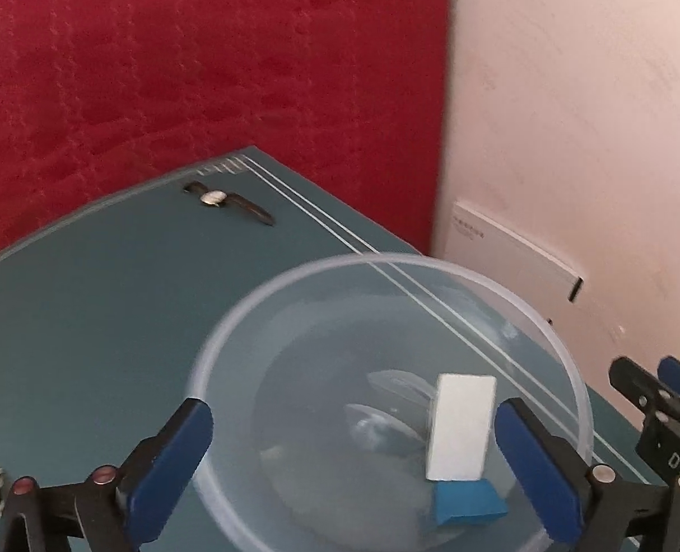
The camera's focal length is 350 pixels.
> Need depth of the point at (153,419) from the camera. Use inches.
7.2 inches
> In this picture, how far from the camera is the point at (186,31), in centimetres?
39.6 centimetres
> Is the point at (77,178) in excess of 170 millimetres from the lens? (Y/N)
Y
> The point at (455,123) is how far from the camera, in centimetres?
79.0 centimetres
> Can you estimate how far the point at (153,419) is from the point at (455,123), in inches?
34.7 inches
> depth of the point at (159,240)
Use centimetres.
34.2 centimetres
